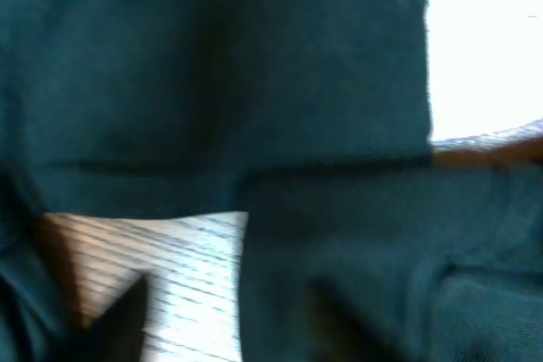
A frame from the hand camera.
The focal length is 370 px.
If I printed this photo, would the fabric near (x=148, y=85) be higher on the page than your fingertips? yes
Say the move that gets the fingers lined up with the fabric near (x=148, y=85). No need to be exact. left: 2 centimetres / up: 4 centimetres
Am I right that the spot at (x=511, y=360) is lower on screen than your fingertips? yes
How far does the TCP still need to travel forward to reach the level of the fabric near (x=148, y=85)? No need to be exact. ~4 centimetres
